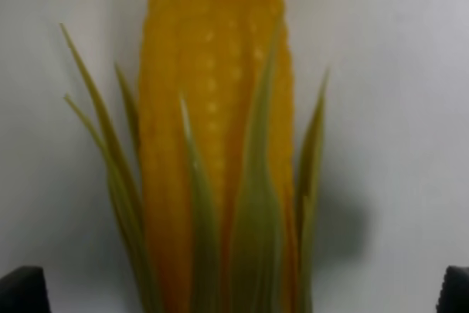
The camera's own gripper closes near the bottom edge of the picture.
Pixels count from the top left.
Compute the x-y correction (tool frame, no approach) needed to point the gripper at the corn at (206, 45). Use centimeters. Format: JSON Use signs: + is left and down.
Answer:
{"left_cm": 0.8, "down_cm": -6.3}
